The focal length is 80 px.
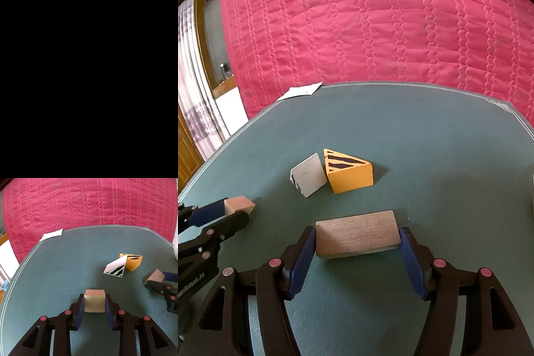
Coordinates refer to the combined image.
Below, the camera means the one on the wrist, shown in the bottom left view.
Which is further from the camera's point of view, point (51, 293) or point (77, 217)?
point (77, 217)

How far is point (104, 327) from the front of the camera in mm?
99

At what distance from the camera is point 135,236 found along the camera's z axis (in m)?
0.34

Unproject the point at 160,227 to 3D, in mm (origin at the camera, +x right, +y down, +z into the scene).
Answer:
(656, -395, 513)

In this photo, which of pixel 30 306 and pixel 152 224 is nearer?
pixel 30 306

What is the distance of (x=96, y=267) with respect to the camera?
20.2 centimetres

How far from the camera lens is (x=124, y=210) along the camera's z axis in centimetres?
46.9

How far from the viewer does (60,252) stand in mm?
279

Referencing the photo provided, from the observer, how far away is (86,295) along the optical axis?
0.11 meters

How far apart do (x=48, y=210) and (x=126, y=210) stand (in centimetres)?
53.9

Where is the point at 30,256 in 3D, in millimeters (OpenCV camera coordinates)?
(-258, -52, 309)

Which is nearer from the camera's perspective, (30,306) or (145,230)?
(30,306)

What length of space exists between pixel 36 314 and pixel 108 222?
0.62 meters

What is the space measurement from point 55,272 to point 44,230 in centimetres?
48.3

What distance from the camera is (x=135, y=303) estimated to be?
4.76 inches

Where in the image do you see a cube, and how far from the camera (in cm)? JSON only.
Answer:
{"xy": [94, 300], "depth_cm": 10.9}

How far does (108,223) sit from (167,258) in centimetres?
45.1

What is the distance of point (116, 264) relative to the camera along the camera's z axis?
0.536 ft
